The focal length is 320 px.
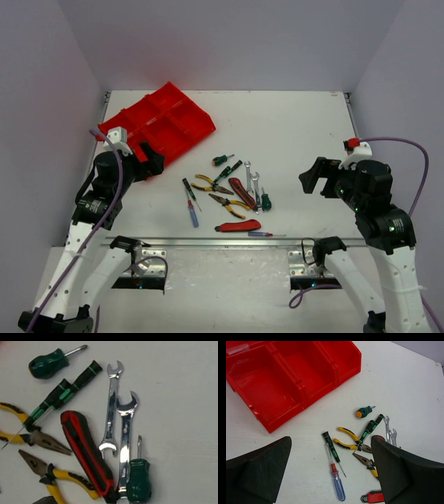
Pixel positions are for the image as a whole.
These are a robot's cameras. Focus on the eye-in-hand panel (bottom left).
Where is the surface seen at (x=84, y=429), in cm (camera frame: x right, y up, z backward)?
(-3.4, -1.1, -46.7)

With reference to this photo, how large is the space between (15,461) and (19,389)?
12.2 cm

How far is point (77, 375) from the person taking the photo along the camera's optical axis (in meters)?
0.517

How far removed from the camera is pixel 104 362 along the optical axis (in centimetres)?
50.4

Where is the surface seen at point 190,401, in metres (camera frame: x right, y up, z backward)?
(0.112, 0.029, -0.430)

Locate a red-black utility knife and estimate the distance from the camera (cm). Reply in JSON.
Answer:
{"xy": [87, 453], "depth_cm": 45.3}

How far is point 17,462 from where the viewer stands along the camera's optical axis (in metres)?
0.521

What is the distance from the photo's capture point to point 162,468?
1.381ft

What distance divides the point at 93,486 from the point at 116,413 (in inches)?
4.35

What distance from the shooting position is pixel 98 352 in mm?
513

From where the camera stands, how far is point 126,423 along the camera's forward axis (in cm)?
45.8

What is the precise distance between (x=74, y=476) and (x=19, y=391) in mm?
188

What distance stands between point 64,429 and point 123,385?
10.8 cm

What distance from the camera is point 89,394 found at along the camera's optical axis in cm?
49.9

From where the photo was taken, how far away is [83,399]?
1.645 ft

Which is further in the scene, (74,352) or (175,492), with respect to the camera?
(74,352)

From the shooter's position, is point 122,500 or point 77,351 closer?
point 122,500
